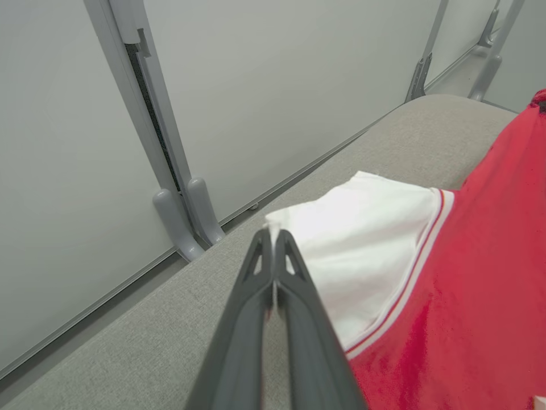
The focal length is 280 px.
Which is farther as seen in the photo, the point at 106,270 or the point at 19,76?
the point at 106,270

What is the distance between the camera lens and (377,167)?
391 mm

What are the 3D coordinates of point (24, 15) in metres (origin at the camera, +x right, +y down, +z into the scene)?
(-0.262, -0.201, 0.287)

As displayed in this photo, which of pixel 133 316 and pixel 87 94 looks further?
pixel 87 94

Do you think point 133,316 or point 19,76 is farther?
point 19,76

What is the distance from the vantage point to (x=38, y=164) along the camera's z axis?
0.36 meters

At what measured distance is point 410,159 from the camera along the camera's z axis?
16.10 inches

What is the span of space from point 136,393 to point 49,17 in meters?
0.39

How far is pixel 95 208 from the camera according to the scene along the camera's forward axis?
45.0 cm

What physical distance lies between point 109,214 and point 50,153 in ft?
0.44

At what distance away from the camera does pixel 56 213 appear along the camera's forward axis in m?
0.41

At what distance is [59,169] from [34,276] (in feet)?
0.61

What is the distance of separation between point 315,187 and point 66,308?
49.1cm

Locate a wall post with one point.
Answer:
[169, 170]

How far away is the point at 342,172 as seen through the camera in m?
0.38

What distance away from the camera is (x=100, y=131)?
39.0 cm

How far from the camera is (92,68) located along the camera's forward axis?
0.34 metres

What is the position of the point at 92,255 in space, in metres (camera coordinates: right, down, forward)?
(-0.317, 0.090, 0.482)
